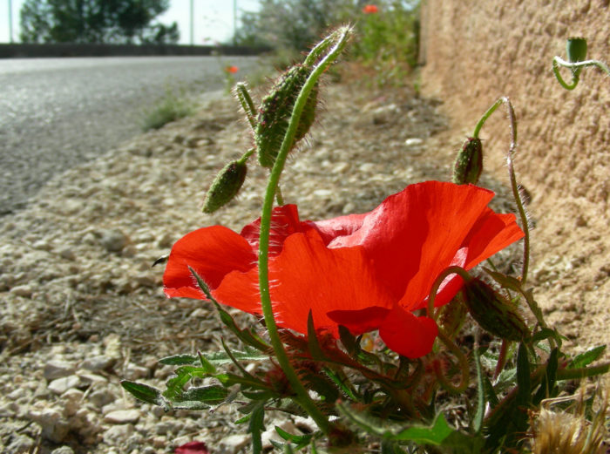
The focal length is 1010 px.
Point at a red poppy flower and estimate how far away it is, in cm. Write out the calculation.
Position in the image: (351, 262)
Edge pixels: (166, 283), (521, 236)
Apparent span = √((521 − 166)² + (283 − 236)²) = 358 px
True span ≈ 7.5 cm
Depth = focal length × true span ÷ apparent span = 1010 × 7.5 ÷ 358 = 21.2 cm
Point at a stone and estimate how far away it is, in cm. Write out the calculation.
Position in the image: (51, 424)
Edge pixels: (32, 411), (65, 436)
Apparent span = √((65 − 32)² + (436 − 411)²) = 41 px
True span ≈ 1.2 cm
Depth = focal length × true span ÷ apparent span = 1010 × 1.2 ÷ 41 = 29.6 cm
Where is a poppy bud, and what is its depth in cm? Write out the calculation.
Position in the image: (283, 113)
Edge pixels: (260, 165), (304, 66)
Apparent span = √((304 − 260)² + (165 − 66)²) = 108 px
True span ≈ 2.1 cm
Depth = focal length × true span ÷ apparent span = 1010 × 2.1 ÷ 108 = 19.6 cm
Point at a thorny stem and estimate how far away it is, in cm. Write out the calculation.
Position in the image: (266, 236)
Edge pixels: (318, 424), (346, 27)
Apparent span = √((346 − 318)² + (424 − 27)²) = 398 px
True span ≈ 7.5 cm
Depth = focal length × true span ÷ apparent span = 1010 × 7.5 ÷ 398 = 19.0 cm
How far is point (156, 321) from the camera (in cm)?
36.4
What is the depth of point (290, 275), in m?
0.199
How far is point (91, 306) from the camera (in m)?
0.377
